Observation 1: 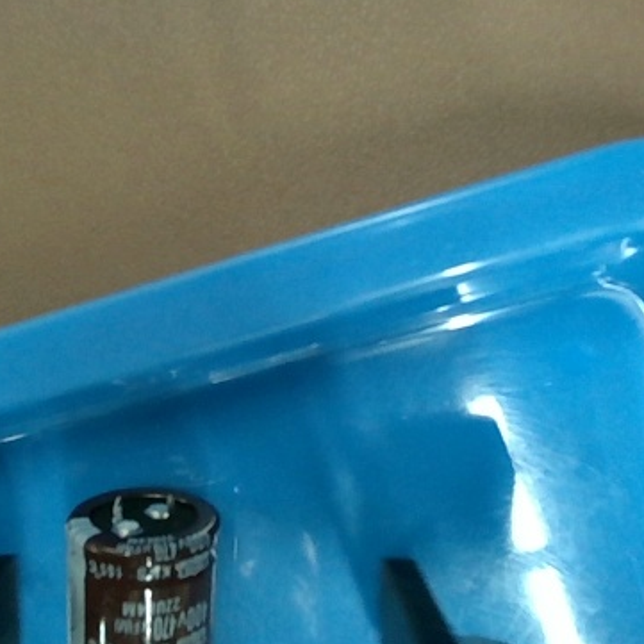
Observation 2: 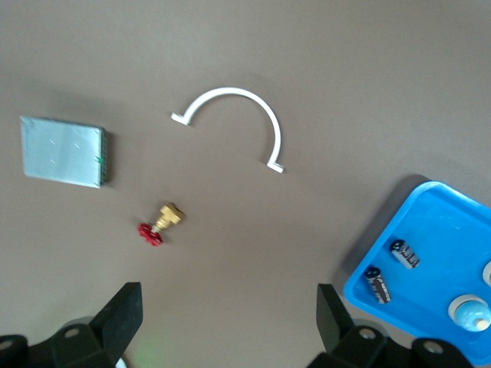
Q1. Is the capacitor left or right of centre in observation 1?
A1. left

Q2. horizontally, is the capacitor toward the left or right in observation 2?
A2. right

